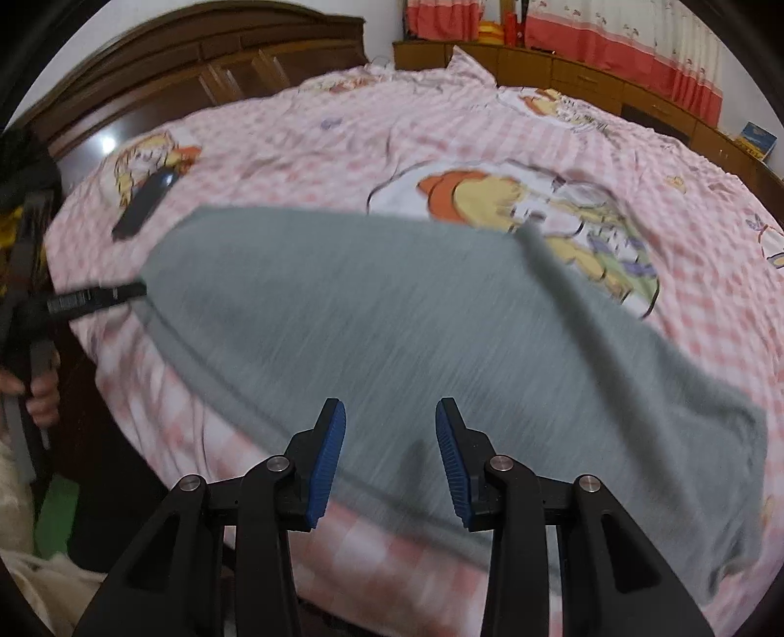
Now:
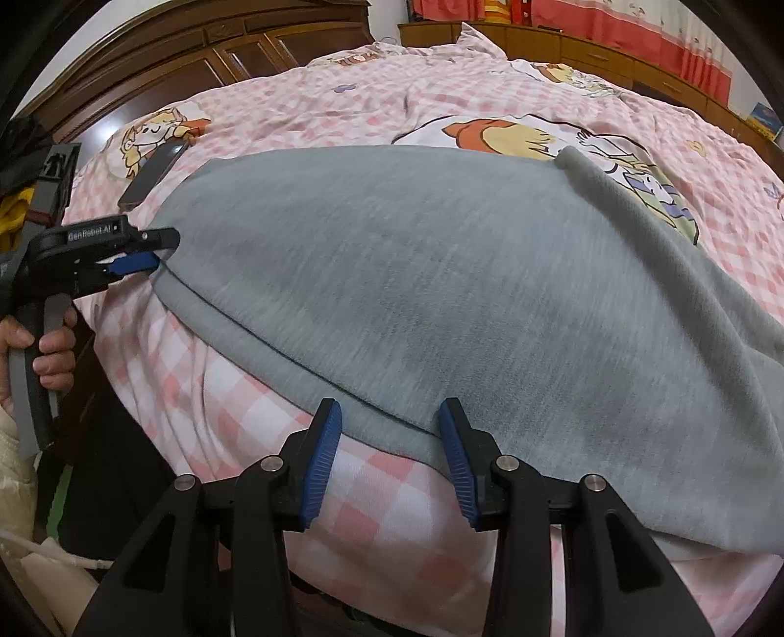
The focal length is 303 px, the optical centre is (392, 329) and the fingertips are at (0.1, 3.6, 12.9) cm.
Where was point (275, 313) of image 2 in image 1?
[258, 381]
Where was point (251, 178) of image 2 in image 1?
[235, 239]
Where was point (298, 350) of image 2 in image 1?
[277, 416]
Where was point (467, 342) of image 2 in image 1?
[407, 420]
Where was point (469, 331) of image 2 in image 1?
[410, 412]
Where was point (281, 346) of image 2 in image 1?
[264, 410]
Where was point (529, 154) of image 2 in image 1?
[493, 221]
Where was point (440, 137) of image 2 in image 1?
[412, 197]
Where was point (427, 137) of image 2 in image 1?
[400, 196]
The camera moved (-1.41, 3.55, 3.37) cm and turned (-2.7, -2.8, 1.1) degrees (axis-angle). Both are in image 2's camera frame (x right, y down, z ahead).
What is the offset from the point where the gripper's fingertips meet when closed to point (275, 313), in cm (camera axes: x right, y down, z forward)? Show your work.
In image 1: (258, 381)
Lens distortion: too large to triangulate
Depth by eye ≈ 14.5 cm
Right of the camera ≈ -5.9 cm
Down from the camera ≈ -0.8 cm
From the fingertips = (right, down, depth) - fingertips = (-5.9, -0.8, 14.5) - (0.1, 3.6, 12.9) = (-6.0, -4.4, 1.6) cm
Between the fingers? no
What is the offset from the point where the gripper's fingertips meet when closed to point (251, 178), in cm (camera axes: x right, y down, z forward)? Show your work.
In image 1: (235, 239)
Lens distortion: too large to triangulate
Depth by eye ≈ 20.7 cm
Right of the camera ≈ -11.7 cm
Down from the camera ≈ -12.4 cm
From the fingertips = (right, down, depth) - fingertips = (-11.7, -12.4, 20.7) - (0.1, 3.6, 12.9) = (-11.8, -16.0, 7.8) cm
Between the fingers? no
